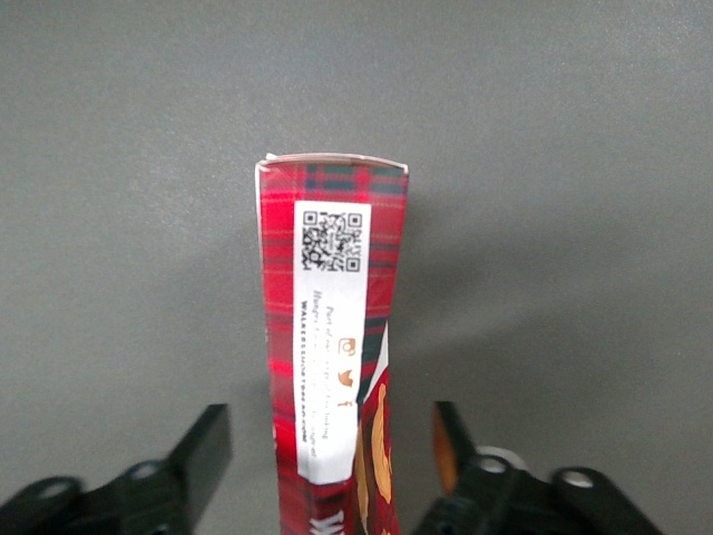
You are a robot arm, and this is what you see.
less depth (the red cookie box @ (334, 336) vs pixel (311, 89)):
The red cookie box @ (334, 336).
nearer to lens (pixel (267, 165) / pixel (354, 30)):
Pixel (267, 165).
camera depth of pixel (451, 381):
9 in.
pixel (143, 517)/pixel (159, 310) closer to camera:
Pixel (143, 517).
